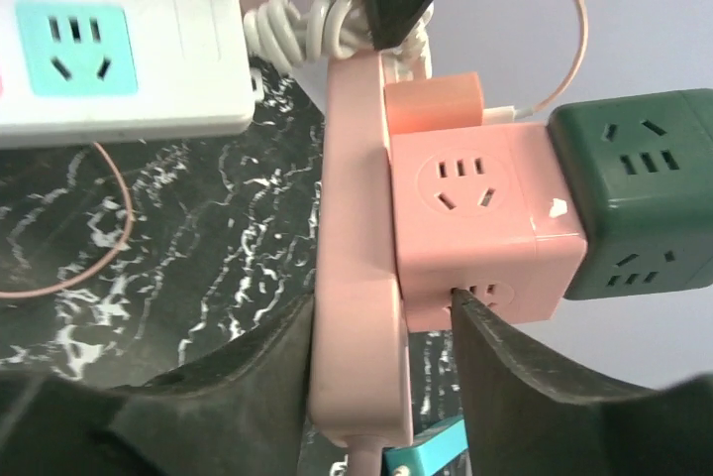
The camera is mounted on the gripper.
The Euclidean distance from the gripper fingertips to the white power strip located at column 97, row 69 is one hundred thirty-two millimetres.
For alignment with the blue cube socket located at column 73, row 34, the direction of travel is left.
